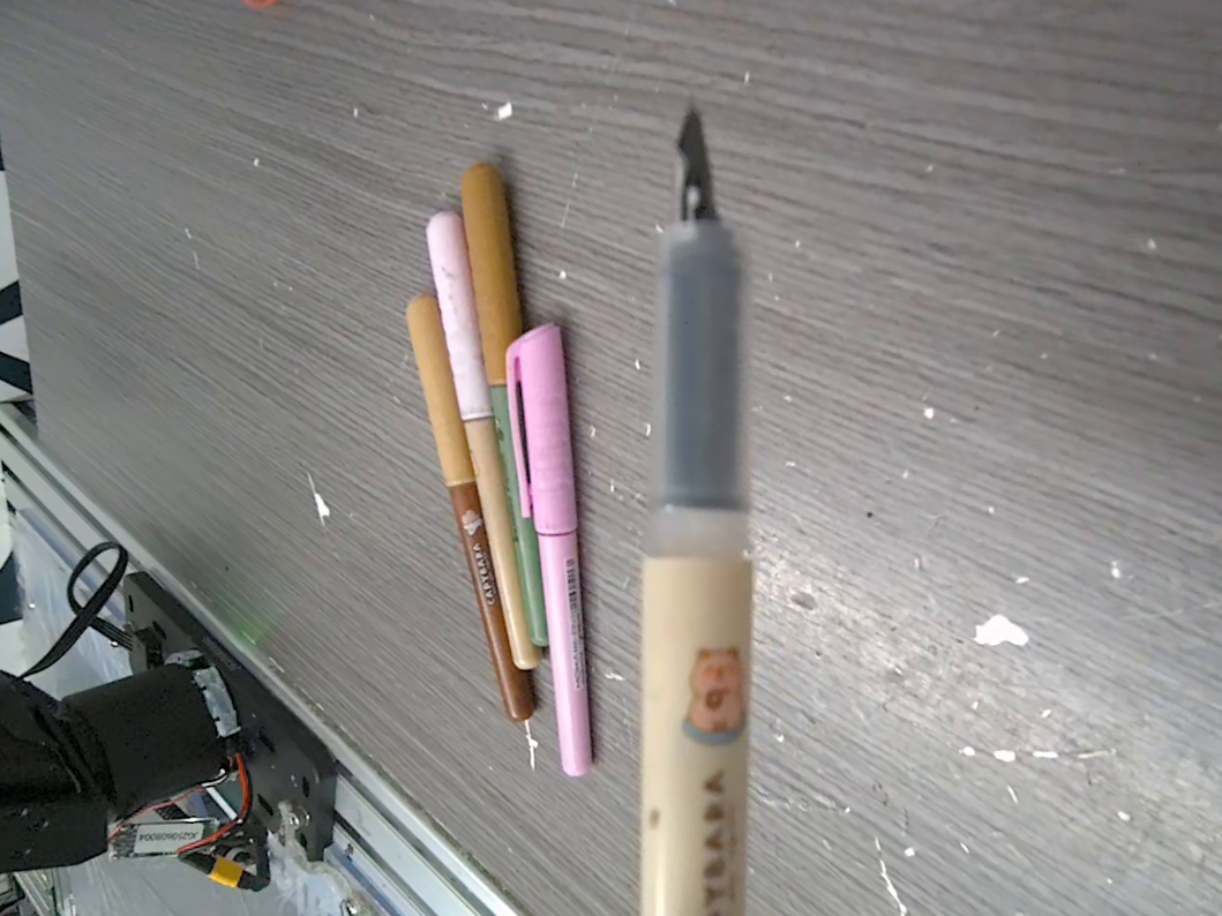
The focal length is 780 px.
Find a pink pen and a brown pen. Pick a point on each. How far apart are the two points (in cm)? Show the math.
Pink pen: pixel (534, 353), depth ~ 22.7 cm
Brown pen: pixel (427, 329), depth ~ 25.4 cm
Gap across the image ~ 4.3 cm
Depth gap = 25.4 - 22.7 = 2.7 cm
Total distance = sqrt(gap across the image**2 + depth gap**2) = sqrt(4.3**2 + 2.7**2) = 5.1 cm
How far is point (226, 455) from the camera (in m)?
0.38
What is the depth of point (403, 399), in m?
0.29
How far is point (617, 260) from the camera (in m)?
0.22
